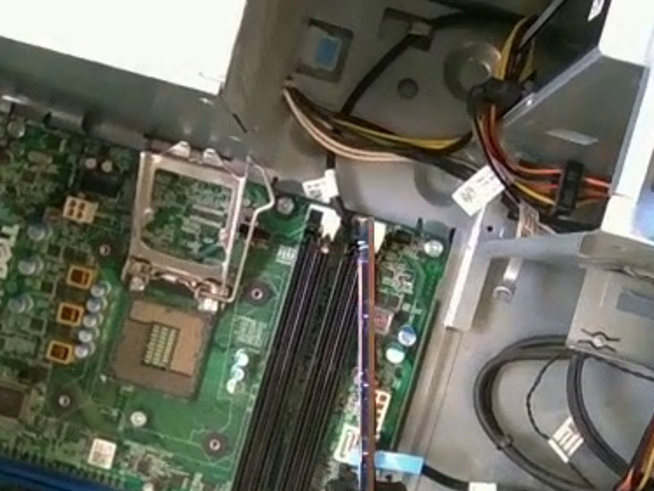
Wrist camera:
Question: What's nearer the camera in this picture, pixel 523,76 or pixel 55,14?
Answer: Pixel 55,14.

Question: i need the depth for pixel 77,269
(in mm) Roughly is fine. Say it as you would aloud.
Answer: Three hundred twenty millimetres.

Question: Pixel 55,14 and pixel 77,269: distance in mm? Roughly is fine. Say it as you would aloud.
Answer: One hundred sixty millimetres.

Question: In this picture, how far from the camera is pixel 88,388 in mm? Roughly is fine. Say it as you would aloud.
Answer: Three hundred twenty-four millimetres.

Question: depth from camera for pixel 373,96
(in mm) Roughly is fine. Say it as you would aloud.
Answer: Three hundred thirty-seven millimetres.

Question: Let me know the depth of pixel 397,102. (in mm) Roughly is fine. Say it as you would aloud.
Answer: Three hundred thirty-seven millimetres.

